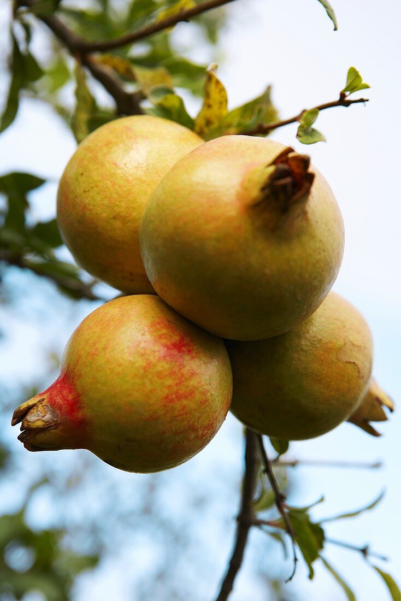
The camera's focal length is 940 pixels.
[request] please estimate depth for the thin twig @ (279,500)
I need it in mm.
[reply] Roughly 516 mm.
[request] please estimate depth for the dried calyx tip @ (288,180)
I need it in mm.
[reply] Roughly 363 mm.
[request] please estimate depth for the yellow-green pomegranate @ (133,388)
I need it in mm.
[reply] Roughly 385 mm.
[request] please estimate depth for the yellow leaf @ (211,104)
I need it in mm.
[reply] Roughly 499 mm.
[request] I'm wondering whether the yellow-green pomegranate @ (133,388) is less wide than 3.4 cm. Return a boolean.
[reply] False
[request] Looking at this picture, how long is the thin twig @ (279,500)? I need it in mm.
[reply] I'd say 79 mm.
